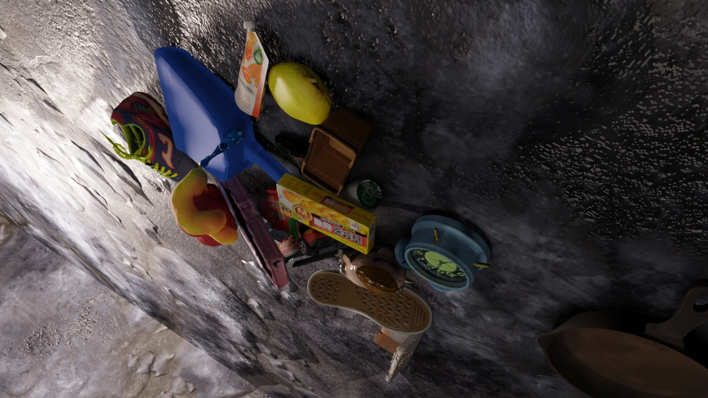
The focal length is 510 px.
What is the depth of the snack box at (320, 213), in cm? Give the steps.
Edges: (276, 189), (374, 236)
Actual size ≈ 15.8 cm
Size in the image = sqrt((374 - 276)^2 + (236 - 189)^2) = 109 px
Depth = focal length * actual size / size in the image = 510 * 15.8 / 109 = 73.9 cm
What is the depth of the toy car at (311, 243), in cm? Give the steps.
Edges: (278, 244), (346, 246)
Actual size ≈ 12.2 cm
Size in the image = sqrt((346 - 278)^2 + (246 - 244)^2) = 68 px
Depth = focal length * actual size / size in the image = 510 * 12.2 / 68 = 91.5 cm
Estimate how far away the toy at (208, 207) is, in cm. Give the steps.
Edges: (193, 168), (230, 244)
Actual size ≈ 16.1 cm
Size in the image = sqrt((230 - 193)^2 + (244 - 168)^2) = 85 px
Depth = focal length * actual size / size in the image = 510 * 16.1 / 85 = 96.6 cm
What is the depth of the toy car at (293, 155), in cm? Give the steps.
Edges: (274, 139), (308, 150)
Actual size ≈ 5.2 cm
Size in the image = sqrt((308 - 274)^2 + (150 - 139)^2) = 36 px
Depth = focal length * actual size / size in the image = 510 * 5.2 / 36 = 73.7 cm
